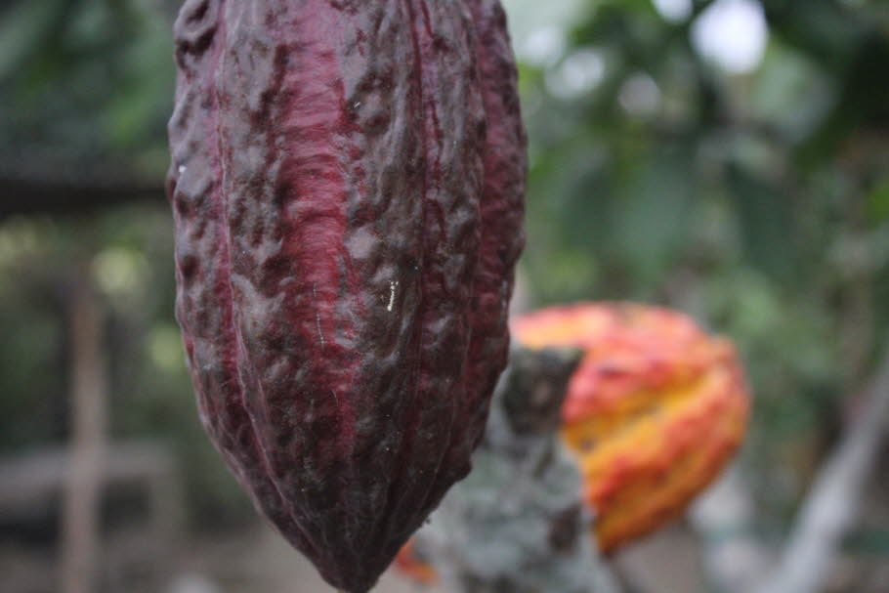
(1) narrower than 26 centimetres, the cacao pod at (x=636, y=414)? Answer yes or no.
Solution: yes
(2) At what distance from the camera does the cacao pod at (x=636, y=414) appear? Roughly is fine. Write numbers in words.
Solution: fifty-seven centimetres
